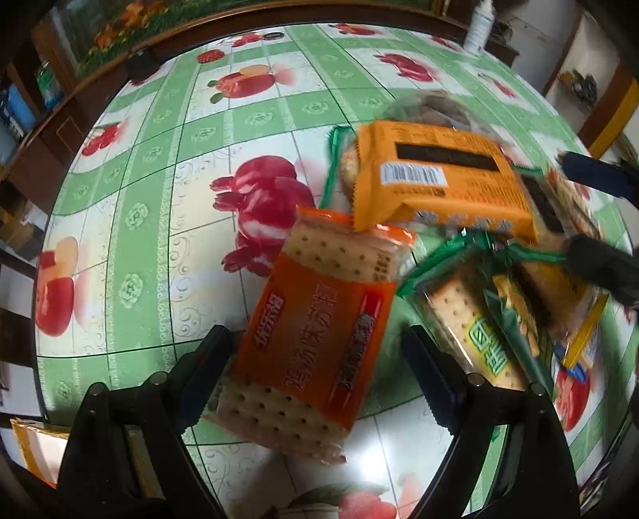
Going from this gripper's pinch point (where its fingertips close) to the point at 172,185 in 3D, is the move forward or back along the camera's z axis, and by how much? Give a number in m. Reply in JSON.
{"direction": "forward", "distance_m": 0.022}

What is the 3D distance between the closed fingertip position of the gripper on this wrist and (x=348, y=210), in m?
0.069

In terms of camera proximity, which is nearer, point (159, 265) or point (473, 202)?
point (473, 202)

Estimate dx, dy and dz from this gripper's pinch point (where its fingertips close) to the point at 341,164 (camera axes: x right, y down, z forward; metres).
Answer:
(0.015, -0.093, 0.006)

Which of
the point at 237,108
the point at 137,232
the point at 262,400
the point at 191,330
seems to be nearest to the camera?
the point at 262,400

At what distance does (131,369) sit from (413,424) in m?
0.162

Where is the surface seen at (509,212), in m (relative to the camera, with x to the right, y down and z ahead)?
(0.088, -0.023, 0.085)

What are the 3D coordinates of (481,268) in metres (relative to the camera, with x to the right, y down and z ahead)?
(0.082, 0.002, 0.103)

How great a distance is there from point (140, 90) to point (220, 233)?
339 millimetres

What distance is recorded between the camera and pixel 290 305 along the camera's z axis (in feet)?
0.337

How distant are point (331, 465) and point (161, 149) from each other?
258mm

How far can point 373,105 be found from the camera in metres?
0.184

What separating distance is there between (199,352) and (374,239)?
93mm

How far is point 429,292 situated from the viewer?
107 mm

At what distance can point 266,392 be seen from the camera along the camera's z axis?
90 millimetres

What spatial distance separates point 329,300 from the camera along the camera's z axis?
0.341 ft

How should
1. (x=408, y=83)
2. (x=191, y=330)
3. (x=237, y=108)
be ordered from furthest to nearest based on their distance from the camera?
(x=408, y=83) → (x=237, y=108) → (x=191, y=330)

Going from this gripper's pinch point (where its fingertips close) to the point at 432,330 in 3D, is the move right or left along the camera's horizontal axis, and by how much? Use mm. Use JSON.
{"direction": "right", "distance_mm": 57}

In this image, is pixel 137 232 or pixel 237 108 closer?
pixel 137 232

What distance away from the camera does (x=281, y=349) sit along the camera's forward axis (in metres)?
0.096

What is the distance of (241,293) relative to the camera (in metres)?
0.124

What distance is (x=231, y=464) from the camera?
0.090m

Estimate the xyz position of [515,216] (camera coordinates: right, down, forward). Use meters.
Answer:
(0.092, -0.022, 0.085)

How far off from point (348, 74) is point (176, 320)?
10.93 inches

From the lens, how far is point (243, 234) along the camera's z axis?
0.448 ft

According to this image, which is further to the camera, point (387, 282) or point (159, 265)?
point (159, 265)

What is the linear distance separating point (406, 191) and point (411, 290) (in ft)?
0.156
